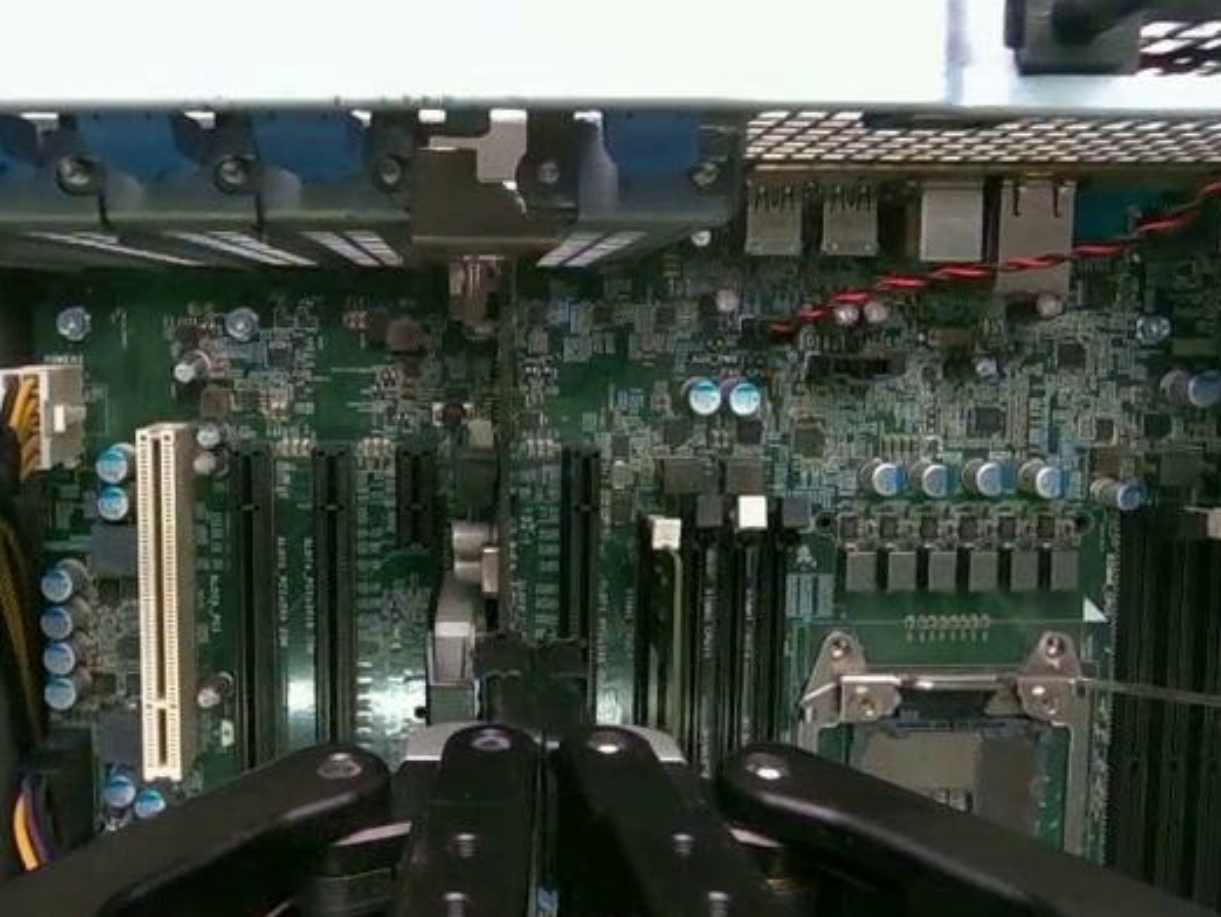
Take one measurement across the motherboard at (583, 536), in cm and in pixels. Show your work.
Actual size ≈ 27.4 cm
Opposite edges: (46, 521), (1119, 552)
Apparent size = sqrt((1119 - 46)^2 + (552 - 521)^2) = 1073 px
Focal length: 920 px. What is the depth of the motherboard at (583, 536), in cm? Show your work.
Distance = focal length * actual size / apparent size = 920 * 27.4 / 1073 = 23.5 cm
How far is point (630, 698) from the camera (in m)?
0.23
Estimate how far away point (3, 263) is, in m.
0.20
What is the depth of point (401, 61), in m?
0.08
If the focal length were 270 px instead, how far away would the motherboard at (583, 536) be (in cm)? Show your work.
Distance = focal length * actual size / apparent size = 270 * 27.4 / 1073 = 6.9 cm
